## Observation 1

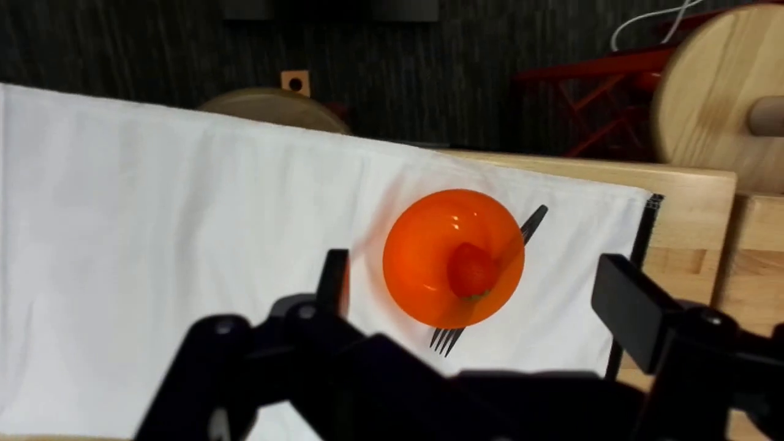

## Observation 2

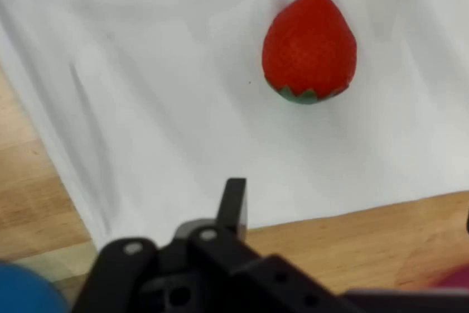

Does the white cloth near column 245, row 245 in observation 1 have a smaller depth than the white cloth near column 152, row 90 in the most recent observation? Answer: no
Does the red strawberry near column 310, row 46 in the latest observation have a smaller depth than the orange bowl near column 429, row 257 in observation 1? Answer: yes
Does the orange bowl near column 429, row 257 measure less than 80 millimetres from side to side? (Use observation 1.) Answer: no
